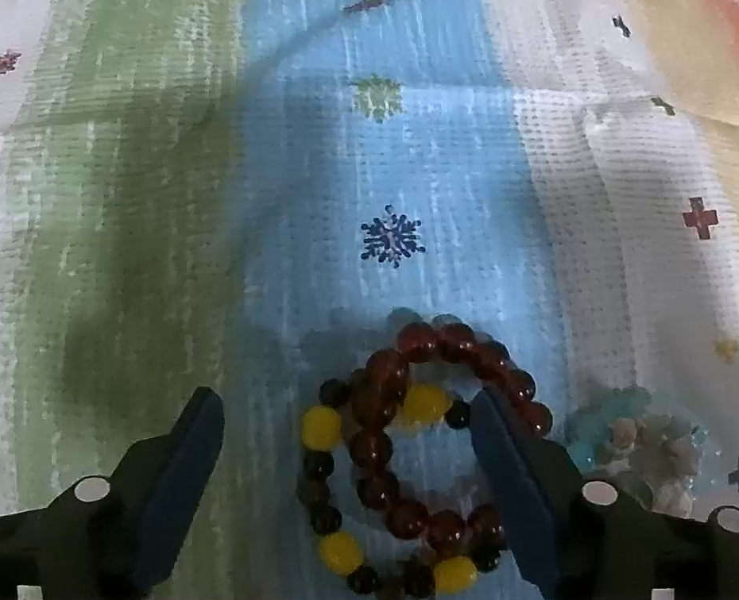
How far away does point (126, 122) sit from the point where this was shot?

17.1 cm.

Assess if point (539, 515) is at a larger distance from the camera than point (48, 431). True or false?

False.

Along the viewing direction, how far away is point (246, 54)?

18.5 cm.

